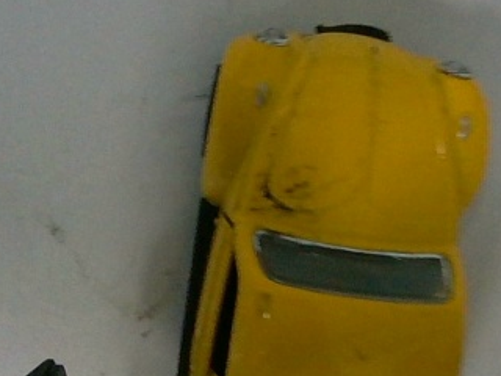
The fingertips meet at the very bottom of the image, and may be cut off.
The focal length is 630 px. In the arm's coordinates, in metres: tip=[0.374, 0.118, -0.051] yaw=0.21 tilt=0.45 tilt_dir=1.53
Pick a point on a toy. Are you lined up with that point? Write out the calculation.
Toy: pixel (345, 140)
Spot straight below the gripper: (292, 365)
Offset right in the image ≈ 0.006 m
Offset up in the image ≈ 0.036 m
Image right, in the arm's axes = (cos(yaw), sin(yaw)) = (cos(0.21), sin(0.21)) = (0.978, 0.208)
Image up, in the arm's axes = (-sin(yaw), cos(yaw)) = (-0.208, 0.978)
Move = offset right · image right + offset up · image up = 0.006 · (0.978, 0.208) + 0.036 · (-0.208, 0.978) = (-0.002, 0.036) m
New position = tip + move = (0.374, 0.118) + (-0.002, 0.036) = (0.372, 0.154) m
Length of the move = √((-0.002)² + 0.036²) = 0.036 m
Lined up (within 0.02 m)? 0.036 ≥ 0.02, so no
